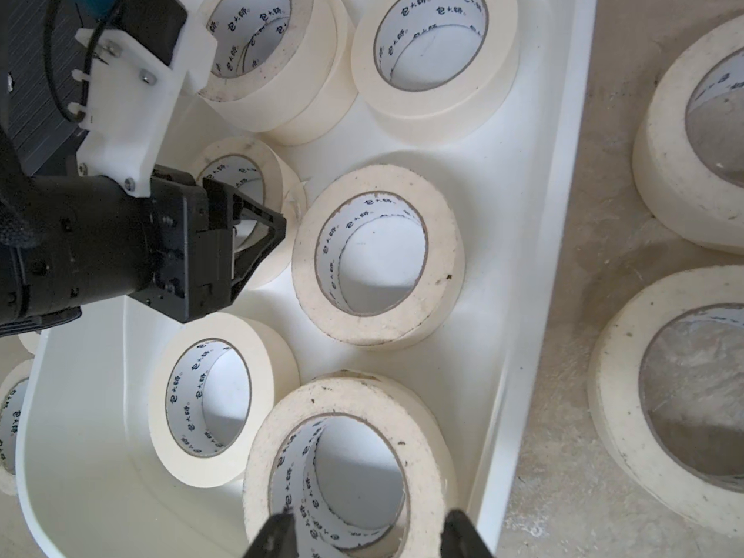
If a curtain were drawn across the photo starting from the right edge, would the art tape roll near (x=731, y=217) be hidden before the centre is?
yes

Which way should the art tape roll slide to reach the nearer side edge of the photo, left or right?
right

